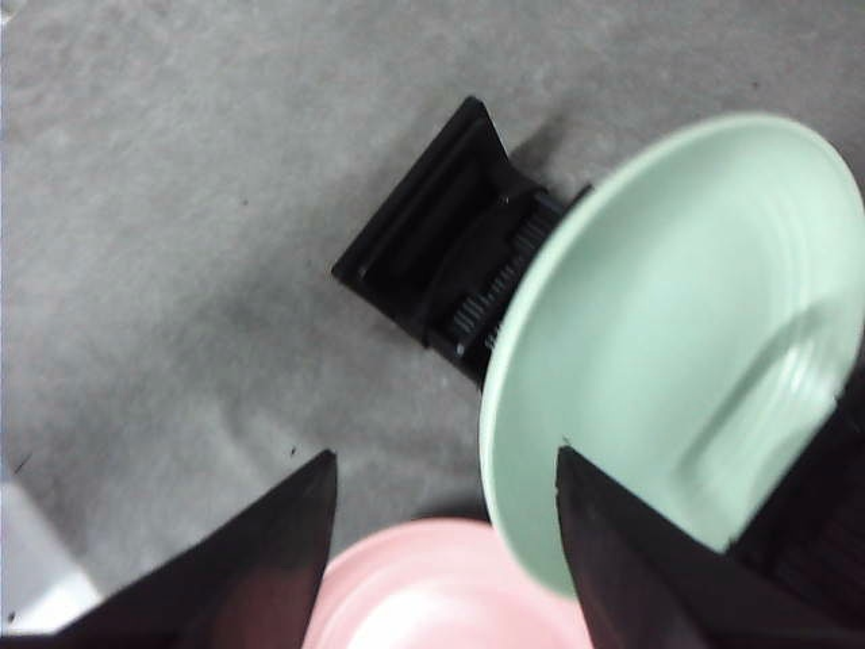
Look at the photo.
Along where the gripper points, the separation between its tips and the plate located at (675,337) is 133 millimetres.
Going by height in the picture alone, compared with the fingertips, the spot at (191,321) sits higher.
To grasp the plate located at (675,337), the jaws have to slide right.
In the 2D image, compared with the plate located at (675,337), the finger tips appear lower.
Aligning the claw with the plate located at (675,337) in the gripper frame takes 97 millimetres to the right and 27 millimetres down.
